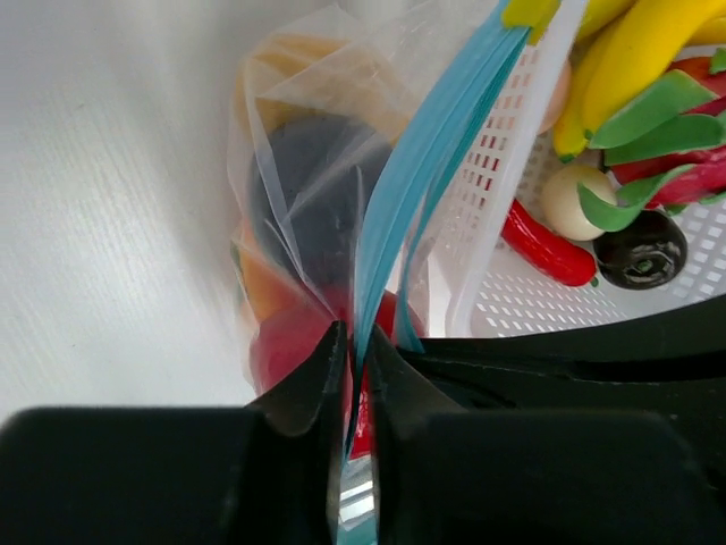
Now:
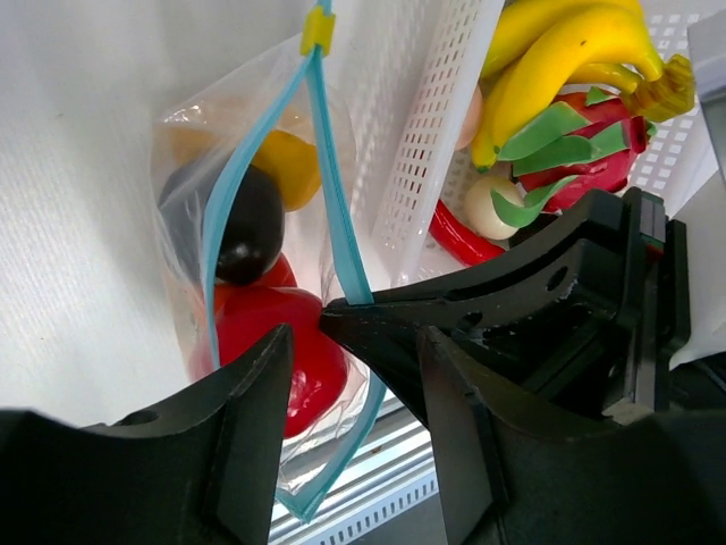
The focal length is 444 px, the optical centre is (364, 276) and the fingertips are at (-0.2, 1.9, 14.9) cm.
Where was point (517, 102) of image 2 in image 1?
[618, 74]
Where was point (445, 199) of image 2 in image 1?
[518, 193]
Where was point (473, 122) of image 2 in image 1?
[559, 100]
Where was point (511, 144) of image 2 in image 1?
[607, 128]
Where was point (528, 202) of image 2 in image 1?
[622, 198]
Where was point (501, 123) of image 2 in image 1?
[596, 101]
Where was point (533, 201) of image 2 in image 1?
[632, 198]
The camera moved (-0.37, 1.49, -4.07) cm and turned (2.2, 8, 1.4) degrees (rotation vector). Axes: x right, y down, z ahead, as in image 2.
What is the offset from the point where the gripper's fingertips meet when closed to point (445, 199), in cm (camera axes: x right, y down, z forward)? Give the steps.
In image 1: (518, 193)
Lens distortion: small
With the camera's turn undone = (518, 193) rotated by (-2.2, -8, -1.4) degrees = (449, 210)
Shift in y = 210 - 199 = 11 px
Pixels from centre = 210 - 276 = -66 px
Depth = (focal length · move down - pixels from centre · move ahead) / shift = (444 · 1.49 - (-66) · (-4.07)) / 11 = (661.56 - 268.62) / 11 = 392.94 / 11 = 35.7 cm
Right of the camera = (x - centre x) · depth / focal length = (445 - 364) · 35.7 / 444 = 6.5 cm
Down from the camera = (y - centre y) · depth / focal length = (199 - 276) · 35.7 / 444 = -6.2 cm
Offset = (right, down, depth) - fingertips = (6.5, -6.2, 35.7) - (-0.2, 1.9, 14.9) = (6.7, -8.1, 20.8) cm
If I closed now, would that point be between the fingertips? no
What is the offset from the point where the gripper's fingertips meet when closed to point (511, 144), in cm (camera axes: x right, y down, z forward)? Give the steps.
In image 1: (607, 128)
Lens distortion: small, but the shift is too small to rely on once the turn is undone
Depth ≈ 28.8 cm
Right of the camera = (x - centre x) · depth / focal length = (511 - 364) · 28.8 / 444 = 9.5 cm
Down from the camera = (y - centre y) · depth / focal length = (144 - 276) · 28.8 / 444 = -8.6 cm
Offset = (right, down, depth) - fingertips = (9.5, -8.6, 28.8) - (-0.2, 1.9, 14.9) = (9.7, -10.5, 13.9) cm
If I closed now, would that point be between the fingertips? no
